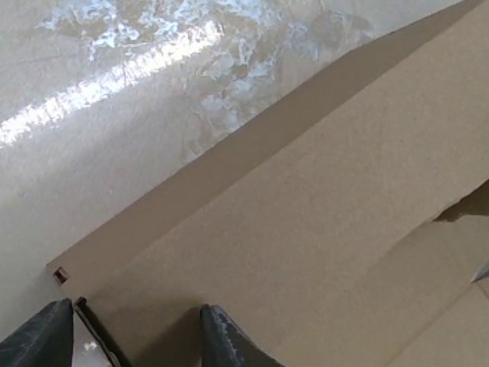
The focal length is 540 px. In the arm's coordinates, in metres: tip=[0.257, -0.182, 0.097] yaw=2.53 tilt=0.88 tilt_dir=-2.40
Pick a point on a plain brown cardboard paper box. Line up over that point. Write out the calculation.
Plain brown cardboard paper box: pixel (449, 116)
Where the gripper would land: (135, 312)
Error right in the picture ≈ 0.101 m
Error up in the picture ≈ 0.058 m
Picture right, in the arm's axes = (cos(yaw), sin(yaw)) = (cos(2.53), sin(2.53)) = (-0.819, 0.574)
Picture up, in the arm's axes = (-sin(yaw), cos(yaw)) = (-0.574, -0.819)
Move = error right × picture right + error up × picture up = 0.101 × (-0.819, 0.574) + 0.058 × (-0.574, -0.819) = (-0.116, 0.010) m
Goal = tip + move = (0.257, -0.182) + (-0.116, 0.010) = (0.141, -0.172) m
Distance to move = √((-0.116)² + 0.010²) = 0.116 m
Lined up before the move (within 0.02 m)? 0.116 ≥ 0.02, so no
